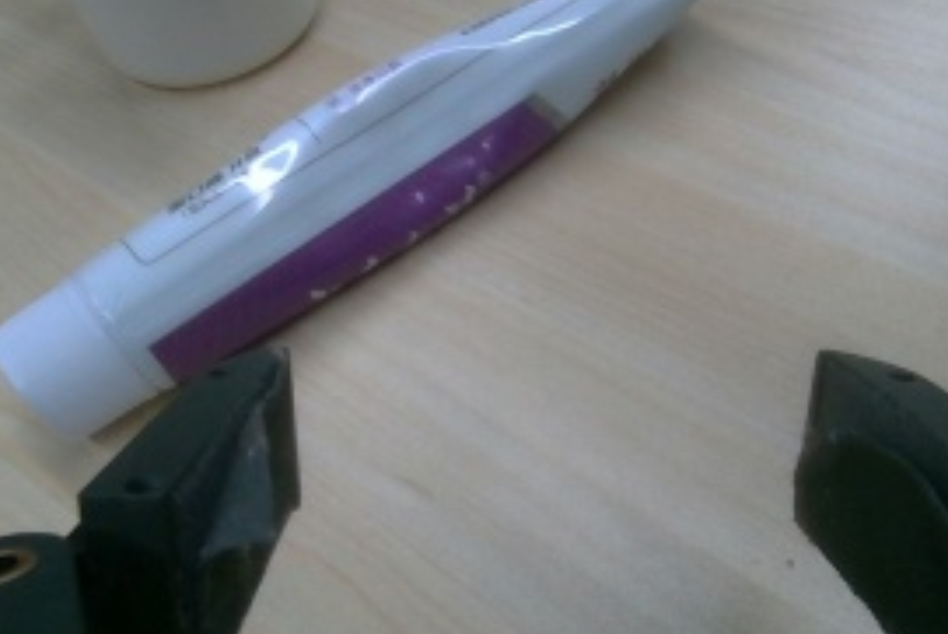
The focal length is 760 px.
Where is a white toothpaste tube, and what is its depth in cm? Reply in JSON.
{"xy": [351, 180], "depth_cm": 16.0}
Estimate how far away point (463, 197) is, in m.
0.173
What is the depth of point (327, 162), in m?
0.158
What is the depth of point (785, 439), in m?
0.140
